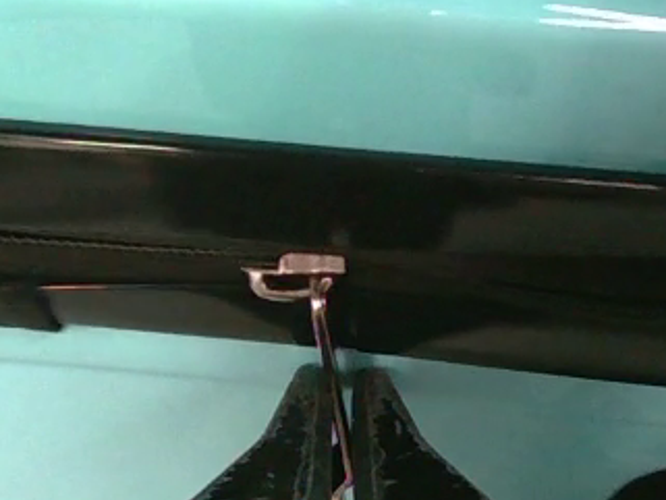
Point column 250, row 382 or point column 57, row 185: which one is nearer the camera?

Point column 57, row 185

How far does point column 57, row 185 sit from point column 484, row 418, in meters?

0.078 meters

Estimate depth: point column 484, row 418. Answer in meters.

0.149 meters

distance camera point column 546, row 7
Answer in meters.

0.101 meters

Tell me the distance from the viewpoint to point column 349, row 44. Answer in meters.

0.105 meters

